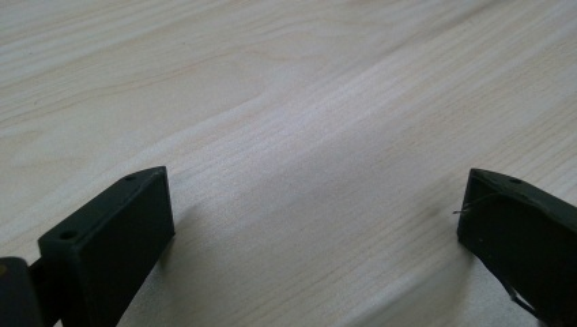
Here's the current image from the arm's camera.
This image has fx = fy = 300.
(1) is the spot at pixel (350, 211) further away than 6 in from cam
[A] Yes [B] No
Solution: B
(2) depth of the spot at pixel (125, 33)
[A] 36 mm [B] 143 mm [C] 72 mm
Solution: B
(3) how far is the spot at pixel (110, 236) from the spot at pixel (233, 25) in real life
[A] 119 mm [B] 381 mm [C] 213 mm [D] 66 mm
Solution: A
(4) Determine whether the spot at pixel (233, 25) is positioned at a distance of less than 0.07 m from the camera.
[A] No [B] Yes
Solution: A
